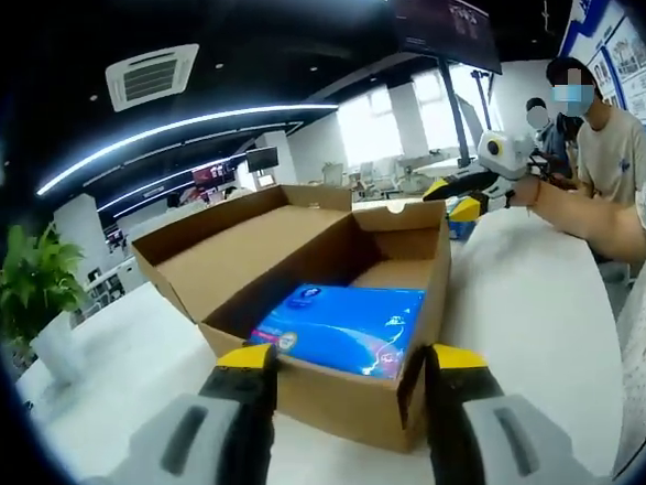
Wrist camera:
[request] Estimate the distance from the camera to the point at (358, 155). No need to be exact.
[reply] 16 feet.
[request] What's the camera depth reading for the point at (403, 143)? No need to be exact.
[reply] 14 feet.
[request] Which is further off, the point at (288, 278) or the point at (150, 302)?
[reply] The point at (150, 302).
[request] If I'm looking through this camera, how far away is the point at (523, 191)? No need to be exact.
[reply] 1 foot.
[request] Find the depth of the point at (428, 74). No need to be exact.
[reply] 11 feet.
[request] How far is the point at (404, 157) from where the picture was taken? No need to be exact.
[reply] 14 feet.
